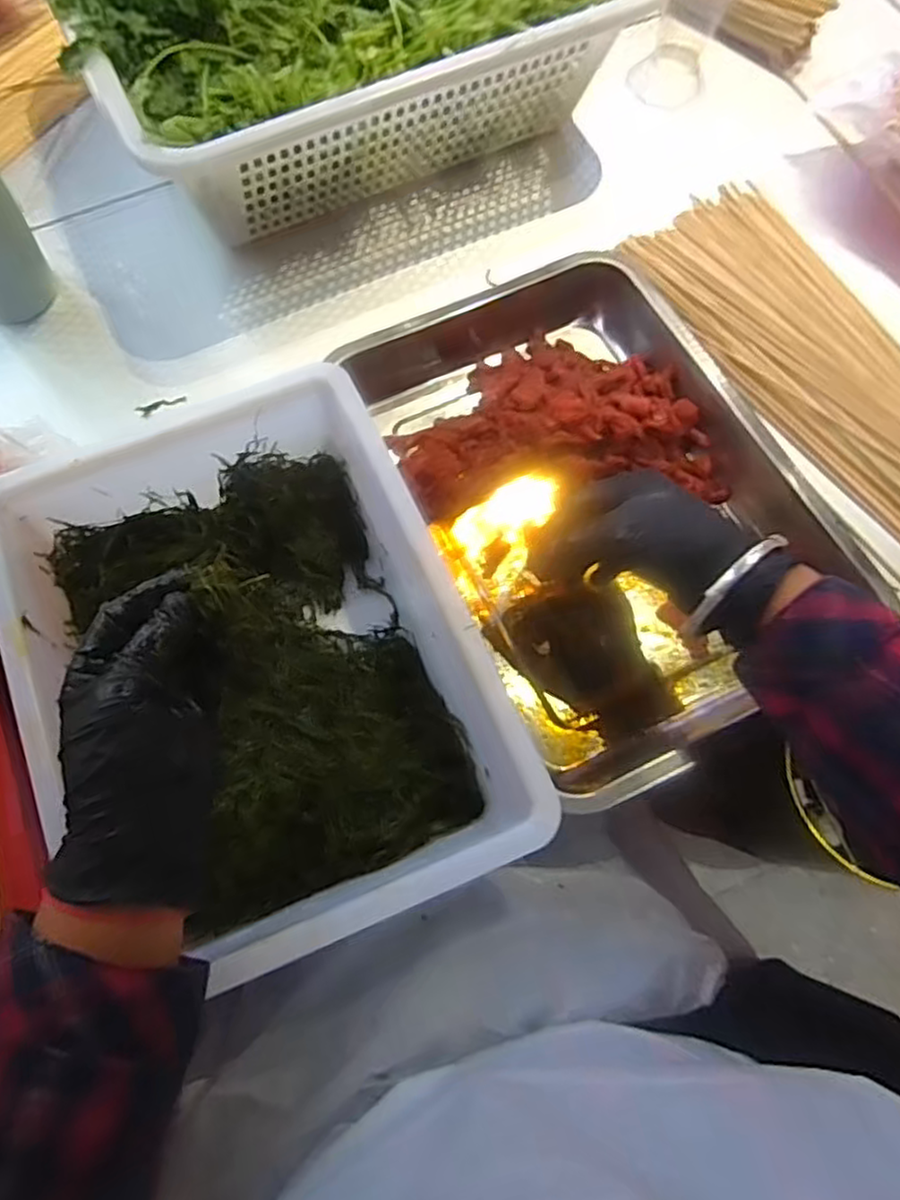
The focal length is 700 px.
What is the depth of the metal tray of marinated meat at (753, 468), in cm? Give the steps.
Opposite edges: (446, 306), (690, 768)
Actual size: about 36.5 cm
Size in the image = sqrt((690 - 446)^2 + (768 - 306)^2) = 522 px
Distance = focal length * actual size / size in the image = 700 * 36.5 / 522 = 48.9 cm
